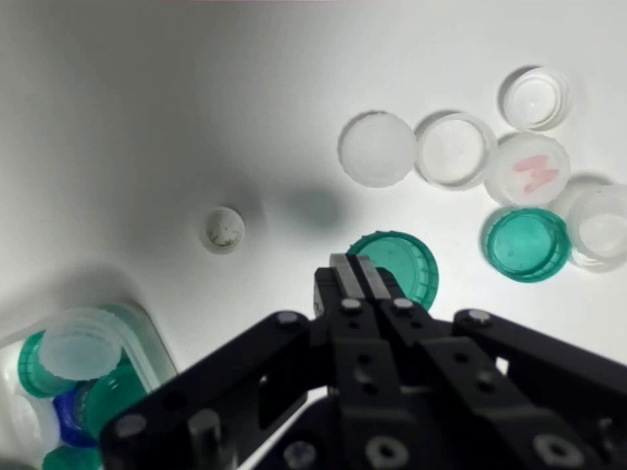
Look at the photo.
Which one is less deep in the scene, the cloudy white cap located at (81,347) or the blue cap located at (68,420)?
The cloudy white cap is the nearer one.
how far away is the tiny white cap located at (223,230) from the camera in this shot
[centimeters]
Estimated at 26 cm.
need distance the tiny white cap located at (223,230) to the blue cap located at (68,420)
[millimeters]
Straight line: 144 mm.
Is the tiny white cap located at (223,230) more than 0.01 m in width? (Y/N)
Y
